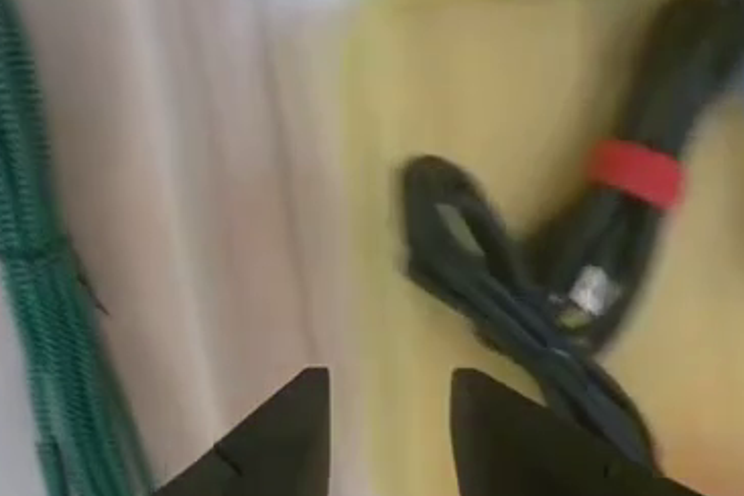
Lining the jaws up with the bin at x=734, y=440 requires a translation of 14.7 centimeters to the right and 9.3 centimeters down.
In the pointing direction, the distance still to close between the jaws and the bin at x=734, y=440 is 12.1 centimeters.
